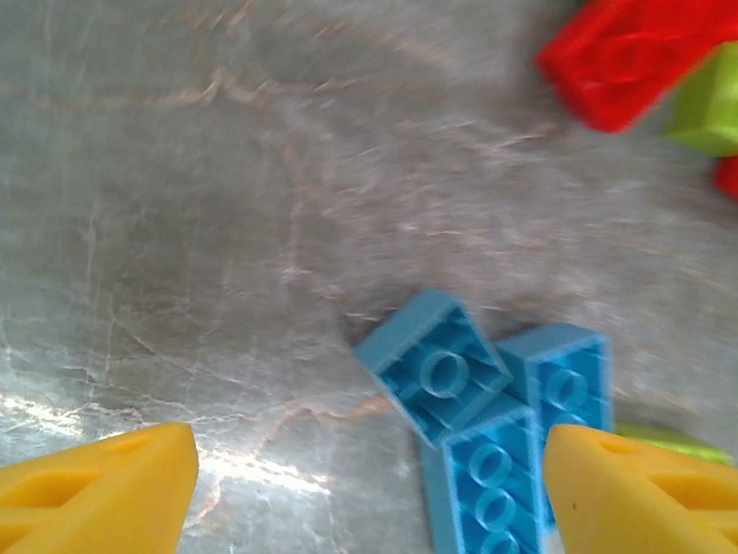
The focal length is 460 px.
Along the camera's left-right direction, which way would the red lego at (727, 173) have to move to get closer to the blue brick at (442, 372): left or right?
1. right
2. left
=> 2. left
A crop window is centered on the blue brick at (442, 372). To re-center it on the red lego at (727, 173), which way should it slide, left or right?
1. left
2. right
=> 2. right
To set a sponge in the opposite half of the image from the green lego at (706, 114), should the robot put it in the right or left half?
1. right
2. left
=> 2. left
